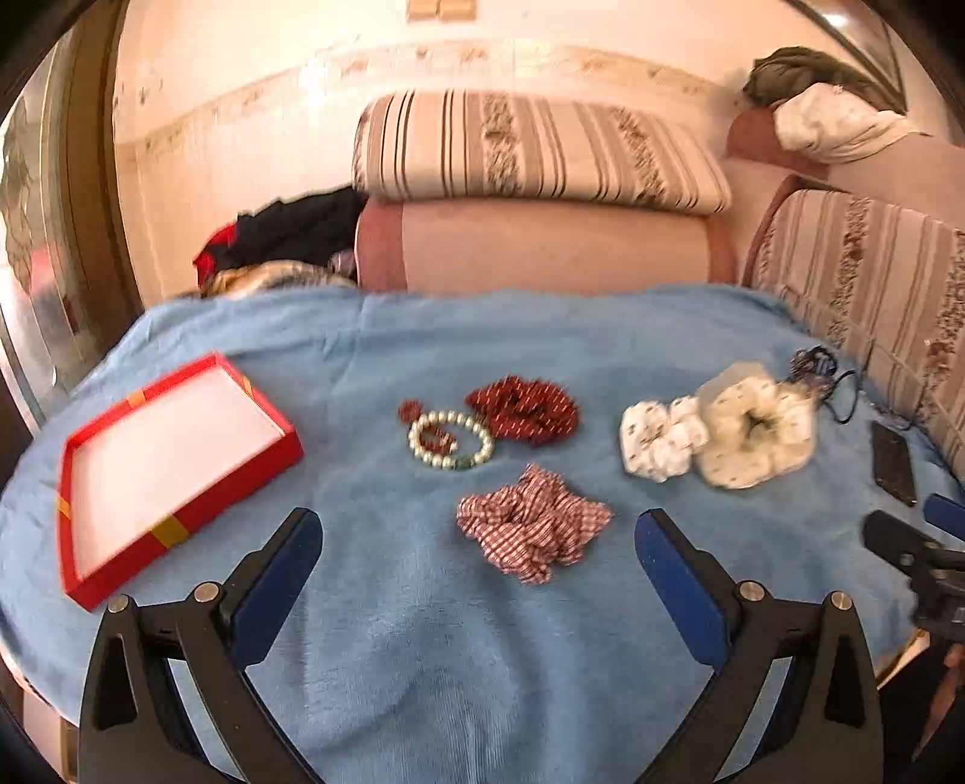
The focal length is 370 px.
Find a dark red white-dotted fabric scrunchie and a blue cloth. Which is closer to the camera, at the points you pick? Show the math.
Dark red white-dotted fabric scrunchie: pixel (534, 412), depth ≈ 31.0 cm
Blue cloth: pixel (414, 663), depth ≈ 16.3 cm
Comparison: 16.3 < 31.0
Answer: blue cloth
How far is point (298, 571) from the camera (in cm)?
8.5
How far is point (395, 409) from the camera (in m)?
0.352
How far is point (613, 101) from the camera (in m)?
0.667
